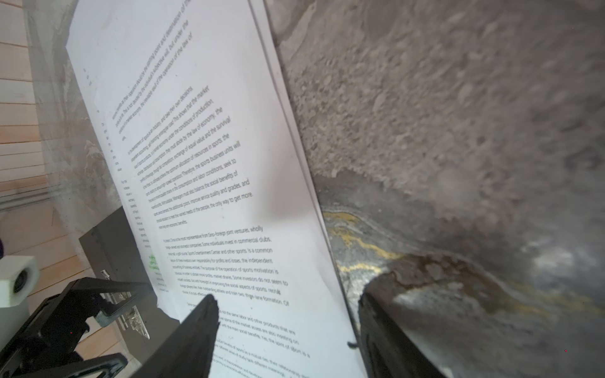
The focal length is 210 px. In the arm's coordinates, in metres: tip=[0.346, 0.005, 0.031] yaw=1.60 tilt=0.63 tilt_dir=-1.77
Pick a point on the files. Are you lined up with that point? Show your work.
Files: at (213, 164)
Going straight down, the gripper lands at: (310, 277)
Offset right in the picture ~ -0.068 m
Offset up in the picture ~ 0.047 m
Picture right, in the arm's axes = (cos(yaw), sin(yaw)) = (cos(1.60), sin(1.60)) = (-0.029, 1.000)
Picture up, in the arm's axes = (-sin(yaw), cos(yaw)) = (-1.000, -0.029)
Move = offset right * picture right + offset up * picture up = -0.068 * (-0.029, 1.000) + 0.047 * (-1.000, -0.029) = (-0.045, -0.069) m
New position = tip + move = (0.346, 0.005) + (-0.045, -0.069) = (0.301, -0.064) m
Distance to move = sqrt((-0.045)**2 + (-0.069)**2) = 0.082 m
Lined up (within 0.02 m)? 0.082 >= 0.02, so no
